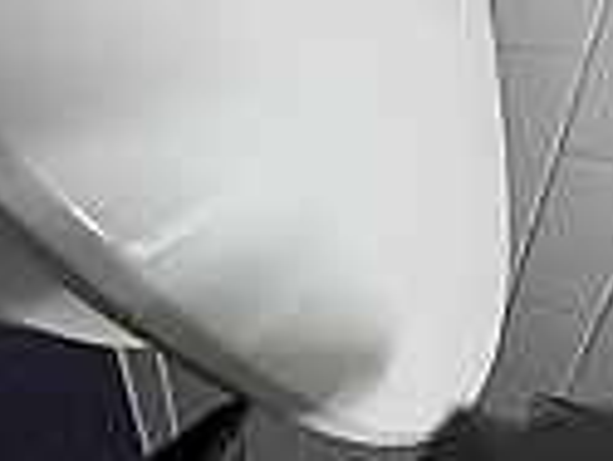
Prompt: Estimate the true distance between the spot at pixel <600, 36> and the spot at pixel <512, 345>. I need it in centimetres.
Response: 31.0

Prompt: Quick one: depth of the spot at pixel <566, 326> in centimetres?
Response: 44.0

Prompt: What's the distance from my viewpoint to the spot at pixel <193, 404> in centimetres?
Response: 87.1

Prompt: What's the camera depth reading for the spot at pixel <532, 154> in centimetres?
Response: 39.2

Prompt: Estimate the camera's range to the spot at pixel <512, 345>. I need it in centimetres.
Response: 47.6

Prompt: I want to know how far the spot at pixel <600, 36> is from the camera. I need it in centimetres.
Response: 33.5

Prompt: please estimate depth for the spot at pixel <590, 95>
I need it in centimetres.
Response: 35.3

